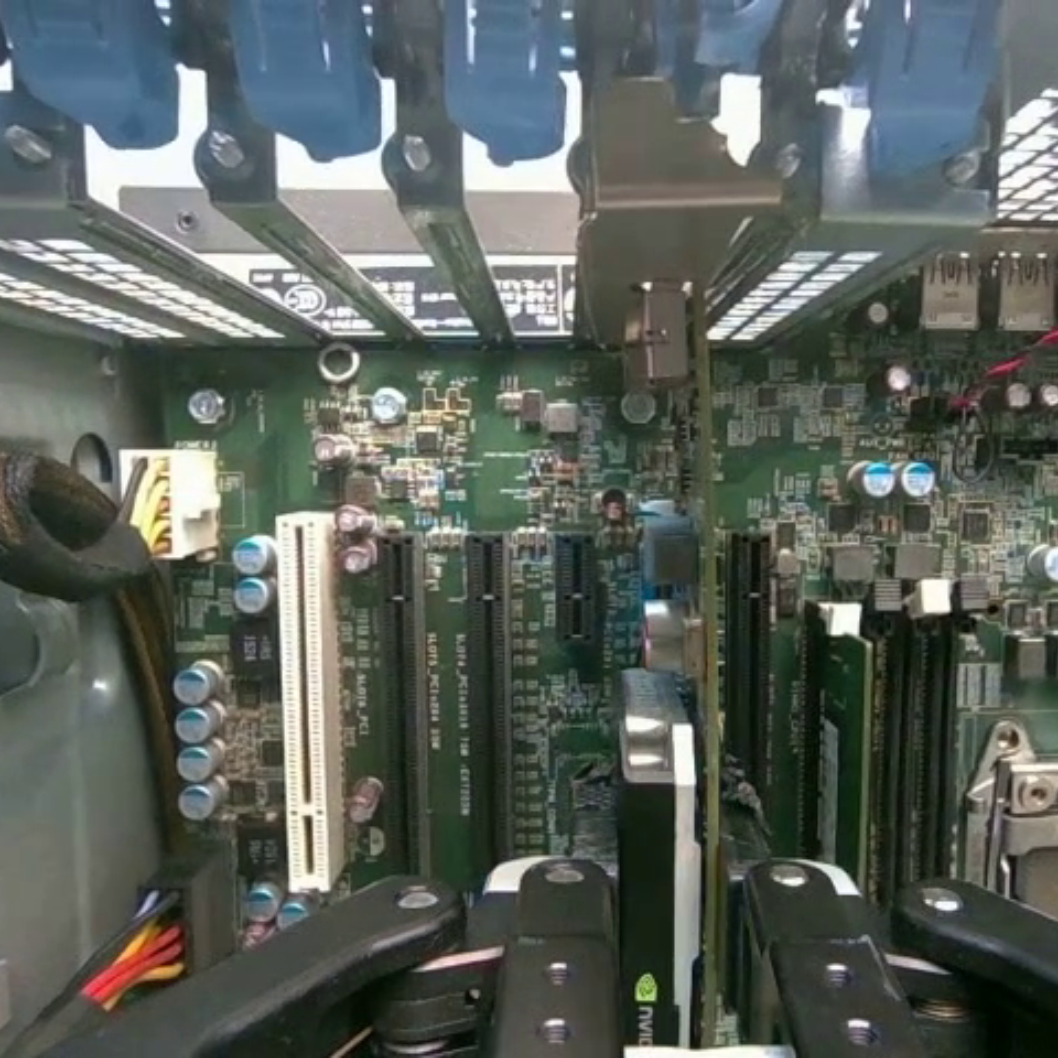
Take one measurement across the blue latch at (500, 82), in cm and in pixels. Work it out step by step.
True span: about 1.2 cm
Edges: (446, 82), (563, 82)
Apparent span = 563 - 446 = 117 px
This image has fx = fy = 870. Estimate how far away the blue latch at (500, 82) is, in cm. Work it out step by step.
Distance from the camera = focal length * true span / apparent span = 870 * 1.2 / 117 = 8.9 cm
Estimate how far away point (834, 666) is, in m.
0.20
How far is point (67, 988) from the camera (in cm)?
16.3
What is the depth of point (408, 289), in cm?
20.1
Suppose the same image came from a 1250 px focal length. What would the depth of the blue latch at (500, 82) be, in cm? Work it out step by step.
Distance from the camera = focal length * true span / apparent span = 1250 * 1.2 / 117 = 12.8 cm
